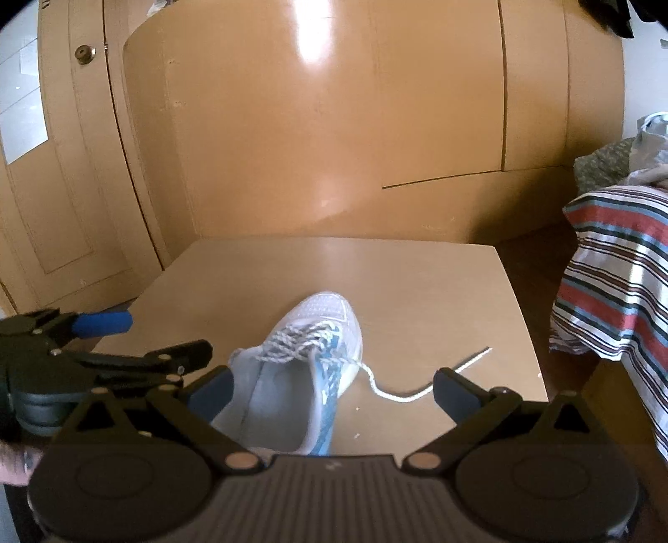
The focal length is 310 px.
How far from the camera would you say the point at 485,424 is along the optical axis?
2.61 inches

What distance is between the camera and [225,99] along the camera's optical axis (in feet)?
1.56

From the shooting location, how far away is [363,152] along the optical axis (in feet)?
1.92

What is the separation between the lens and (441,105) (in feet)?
1.89

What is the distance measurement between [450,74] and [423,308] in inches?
21.32

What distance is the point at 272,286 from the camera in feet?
1.62

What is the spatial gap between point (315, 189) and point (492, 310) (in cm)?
40.2

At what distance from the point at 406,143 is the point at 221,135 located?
0.38m

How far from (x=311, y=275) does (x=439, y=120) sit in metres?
0.46

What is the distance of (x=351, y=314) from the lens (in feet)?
1.17

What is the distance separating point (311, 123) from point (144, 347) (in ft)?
1.57

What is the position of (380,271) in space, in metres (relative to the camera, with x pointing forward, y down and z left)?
(0.507, -0.033, -0.078)

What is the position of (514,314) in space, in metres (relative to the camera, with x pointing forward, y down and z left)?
(0.390, 0.033, -0.258)

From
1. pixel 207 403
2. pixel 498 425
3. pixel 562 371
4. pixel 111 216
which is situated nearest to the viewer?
pixel 498 425

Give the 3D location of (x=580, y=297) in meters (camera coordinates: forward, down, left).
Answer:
(0.425, 0.011, -0.439)

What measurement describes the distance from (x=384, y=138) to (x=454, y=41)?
0.31 m

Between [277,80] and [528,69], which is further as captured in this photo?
[528,69]

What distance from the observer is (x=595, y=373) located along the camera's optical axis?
1.510 feet

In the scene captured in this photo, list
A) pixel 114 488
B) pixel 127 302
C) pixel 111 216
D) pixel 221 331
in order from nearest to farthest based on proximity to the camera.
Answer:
pixel 114 488 → pixel 221 331 → pixel 111 216 → pixel 127 302

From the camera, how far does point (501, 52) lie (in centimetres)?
53.5

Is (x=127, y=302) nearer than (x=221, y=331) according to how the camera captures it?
No

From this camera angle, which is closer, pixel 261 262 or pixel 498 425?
pixel 498 425

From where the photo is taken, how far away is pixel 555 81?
0.63 meters
